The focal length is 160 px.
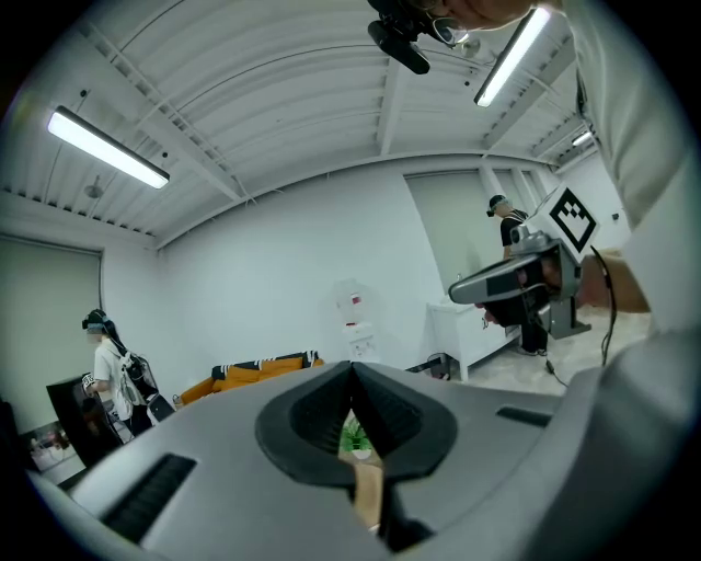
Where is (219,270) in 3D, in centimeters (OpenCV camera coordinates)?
(-184.5, -14.5, 196.6)

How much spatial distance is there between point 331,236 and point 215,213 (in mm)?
1724

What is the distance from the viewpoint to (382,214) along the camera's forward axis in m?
1.990

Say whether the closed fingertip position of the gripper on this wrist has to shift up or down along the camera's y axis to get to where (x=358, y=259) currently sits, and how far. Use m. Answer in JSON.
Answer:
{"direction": "up", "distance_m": 0.308}

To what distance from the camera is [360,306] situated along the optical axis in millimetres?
1693

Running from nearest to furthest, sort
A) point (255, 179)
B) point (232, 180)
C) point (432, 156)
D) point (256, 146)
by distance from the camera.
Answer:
point (256, 146) → point (232, 180) → point (255, 179) → point (432, 156)

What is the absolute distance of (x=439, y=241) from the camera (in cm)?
217.4

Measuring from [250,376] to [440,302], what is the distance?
96.82 inches

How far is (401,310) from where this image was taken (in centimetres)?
192.8

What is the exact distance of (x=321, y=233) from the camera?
1979 millimetres

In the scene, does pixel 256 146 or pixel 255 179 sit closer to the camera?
pixel 256 146

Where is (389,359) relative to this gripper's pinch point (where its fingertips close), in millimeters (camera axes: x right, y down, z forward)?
(462, 928, 1789)

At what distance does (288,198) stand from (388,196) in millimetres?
1322

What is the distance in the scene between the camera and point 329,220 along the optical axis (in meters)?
1.987

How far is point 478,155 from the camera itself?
2099 millimetres

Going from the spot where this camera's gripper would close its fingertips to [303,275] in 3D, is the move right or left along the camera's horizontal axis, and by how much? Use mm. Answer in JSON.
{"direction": "left", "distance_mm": 579}

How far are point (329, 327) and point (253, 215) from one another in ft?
5.957

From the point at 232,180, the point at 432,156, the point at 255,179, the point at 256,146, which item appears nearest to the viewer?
the point at 256,146

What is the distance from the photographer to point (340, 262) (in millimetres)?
1960

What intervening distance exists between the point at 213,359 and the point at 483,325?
351.9 cm

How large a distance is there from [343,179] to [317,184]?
1.181 feet

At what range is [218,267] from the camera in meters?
1.968

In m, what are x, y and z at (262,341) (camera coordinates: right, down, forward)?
(-1.144, 0.786, 1.916)

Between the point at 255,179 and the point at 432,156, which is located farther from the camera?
the point at 432,156

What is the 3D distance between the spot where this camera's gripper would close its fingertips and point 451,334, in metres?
1.836

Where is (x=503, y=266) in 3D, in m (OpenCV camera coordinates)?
(0.168, -0.015, 0.145)

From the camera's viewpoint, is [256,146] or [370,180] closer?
[256,146]
